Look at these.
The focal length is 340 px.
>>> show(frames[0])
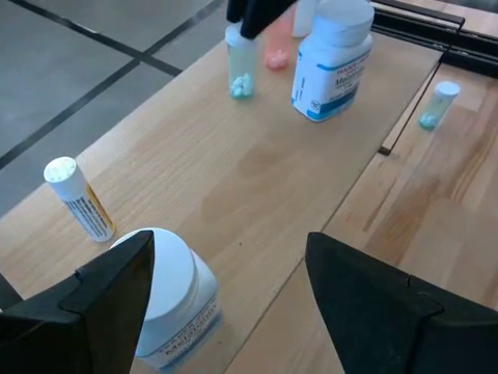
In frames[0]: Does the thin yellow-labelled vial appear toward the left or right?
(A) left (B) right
A

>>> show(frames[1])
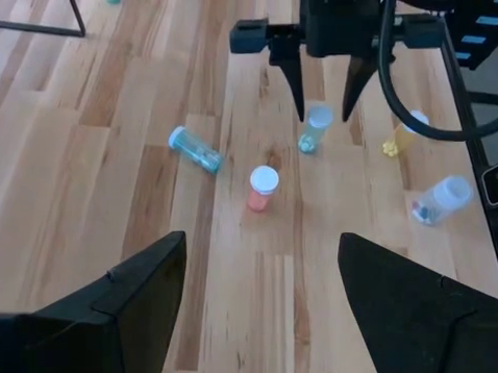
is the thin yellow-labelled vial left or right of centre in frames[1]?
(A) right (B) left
A

